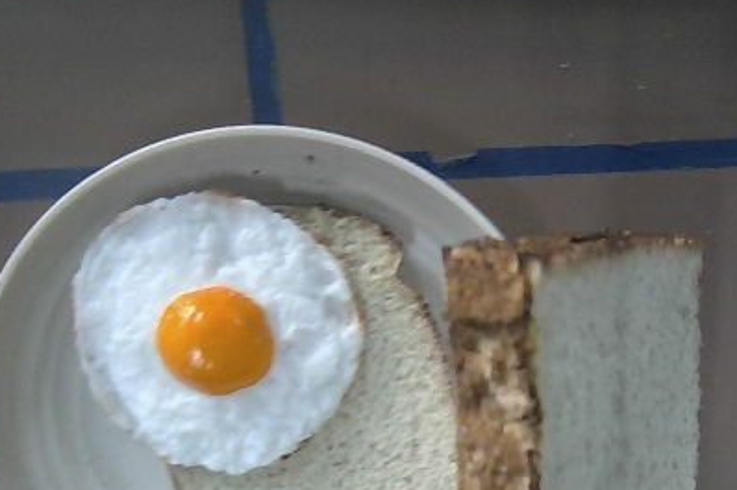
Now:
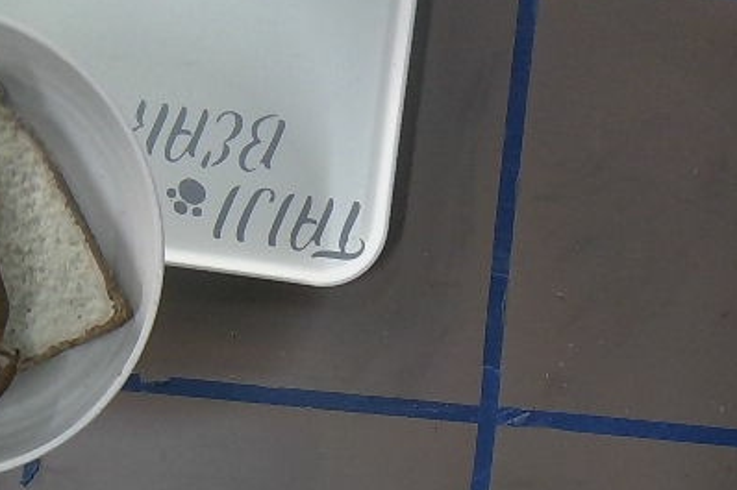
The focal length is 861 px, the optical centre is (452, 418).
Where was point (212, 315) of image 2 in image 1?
[531, 40]
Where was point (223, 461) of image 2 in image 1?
hidden
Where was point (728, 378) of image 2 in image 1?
out of view
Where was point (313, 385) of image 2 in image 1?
[691, 132]
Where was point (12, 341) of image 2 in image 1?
moved
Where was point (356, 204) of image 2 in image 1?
out of view
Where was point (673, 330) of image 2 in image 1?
out of view
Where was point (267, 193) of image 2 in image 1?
out of view
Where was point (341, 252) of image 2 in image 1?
out of view
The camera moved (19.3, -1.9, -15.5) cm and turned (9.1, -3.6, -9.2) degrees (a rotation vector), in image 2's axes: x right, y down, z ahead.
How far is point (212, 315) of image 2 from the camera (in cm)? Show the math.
Match in image 1: (531, 40)
Lens distortion: small
With the camera's turn undone = (531, 40) rotated by (-9.1, 3.6, 9.2) degrees = (627, 211)
Parallax in x = 627 - 212 = 415 px
Pixels from centre = 627 - 452 = 175 px
Depth = (focal length · move right - pixels from centre · move ahead) / parallax = (861 · 19.3 - 175 · (-15.5)) / 415 = (16617.3 - (-2712.5)) / 415 = 19329.8 / 415 = 46.6 cm
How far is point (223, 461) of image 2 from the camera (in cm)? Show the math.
Match in image 1: hidden, so can't triangulate
Estimated depth ≈ 47.2 cm
